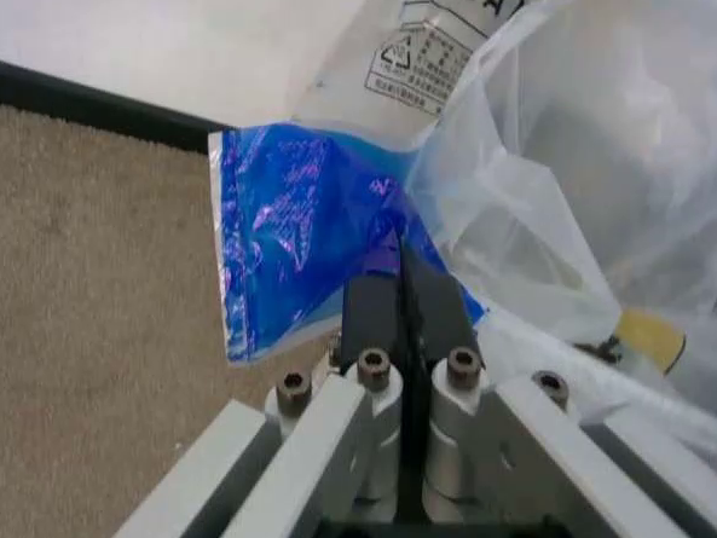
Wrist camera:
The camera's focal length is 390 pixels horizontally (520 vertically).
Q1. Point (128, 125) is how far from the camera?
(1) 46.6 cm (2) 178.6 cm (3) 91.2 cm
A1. 1

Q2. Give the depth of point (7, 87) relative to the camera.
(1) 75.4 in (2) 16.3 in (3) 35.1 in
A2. 2

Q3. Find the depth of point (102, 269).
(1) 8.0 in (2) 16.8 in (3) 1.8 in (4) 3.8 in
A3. 2

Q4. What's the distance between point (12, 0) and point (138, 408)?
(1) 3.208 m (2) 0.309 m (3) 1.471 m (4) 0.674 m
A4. 2

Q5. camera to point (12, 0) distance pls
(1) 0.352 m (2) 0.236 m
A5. 1

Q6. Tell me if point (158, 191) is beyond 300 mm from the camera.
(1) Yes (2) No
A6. 1

